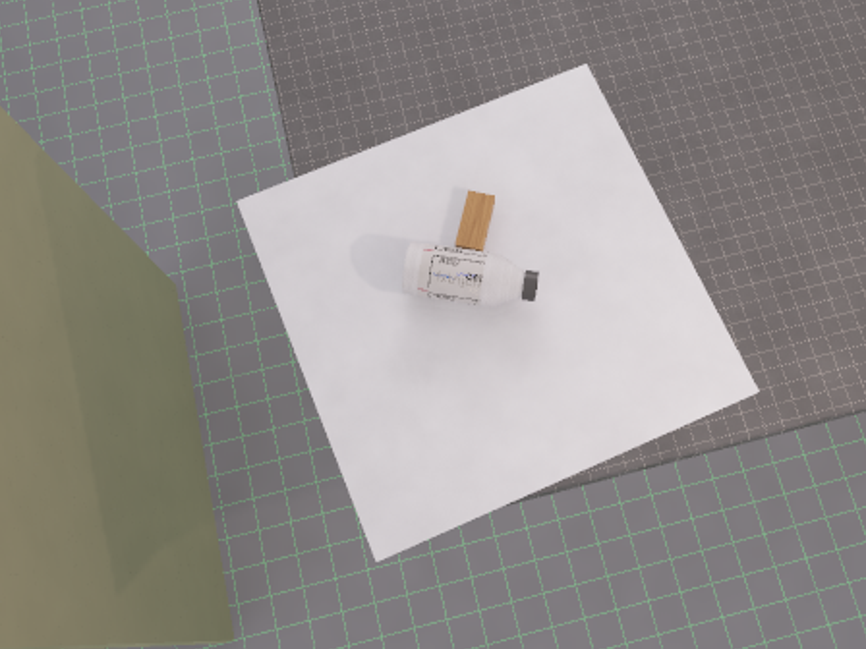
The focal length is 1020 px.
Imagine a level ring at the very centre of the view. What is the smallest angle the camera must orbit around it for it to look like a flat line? 73 degrees
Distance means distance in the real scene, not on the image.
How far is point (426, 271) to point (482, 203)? 10.6 centimetres
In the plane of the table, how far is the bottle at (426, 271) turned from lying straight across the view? 10 degrees
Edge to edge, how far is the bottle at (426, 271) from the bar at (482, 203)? 0.8 centimetres
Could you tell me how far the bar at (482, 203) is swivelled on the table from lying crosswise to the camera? 76 degrees
